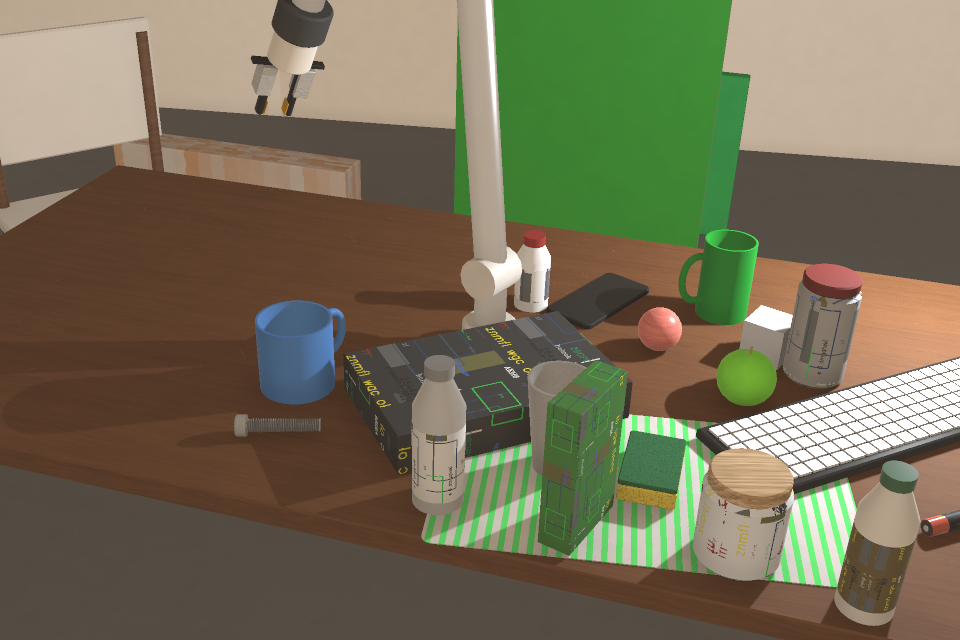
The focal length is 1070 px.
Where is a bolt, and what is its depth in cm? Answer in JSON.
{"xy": [273, 425], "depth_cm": 119.9}
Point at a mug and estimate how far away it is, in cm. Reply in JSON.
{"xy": [722, 277], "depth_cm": 143.4}
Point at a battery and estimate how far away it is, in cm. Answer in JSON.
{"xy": [941, 524], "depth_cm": 108.1}
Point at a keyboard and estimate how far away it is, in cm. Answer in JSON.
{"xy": [852, 425], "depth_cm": 122.9}
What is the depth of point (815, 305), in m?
1.276
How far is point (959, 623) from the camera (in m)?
0.983
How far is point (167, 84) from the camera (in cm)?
455.5
